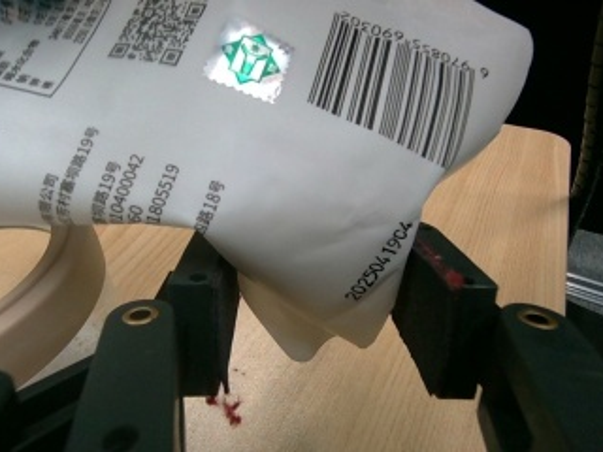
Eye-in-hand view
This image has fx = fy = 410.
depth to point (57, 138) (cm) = 7.0
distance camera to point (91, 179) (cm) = 7.0
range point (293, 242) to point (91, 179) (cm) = 3.7
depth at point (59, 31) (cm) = 7.7
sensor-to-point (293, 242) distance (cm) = 6.8
